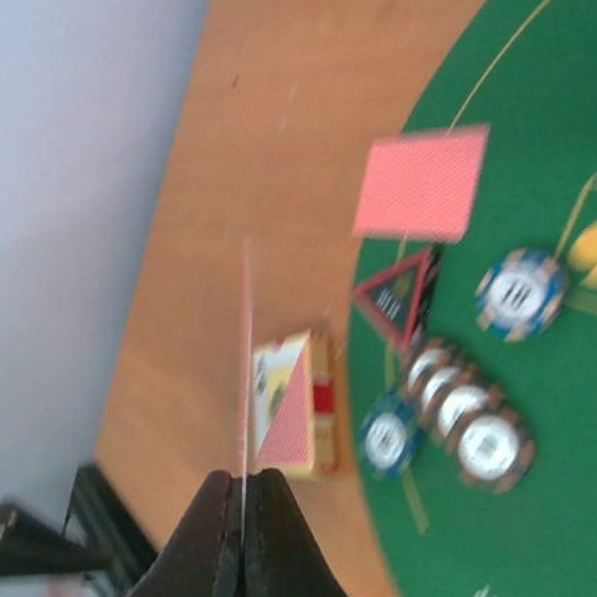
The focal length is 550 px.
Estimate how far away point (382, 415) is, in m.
0.32
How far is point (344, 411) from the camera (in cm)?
36.4
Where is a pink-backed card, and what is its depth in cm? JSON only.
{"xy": [420, 181], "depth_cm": 33.9}
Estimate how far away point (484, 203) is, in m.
0.30
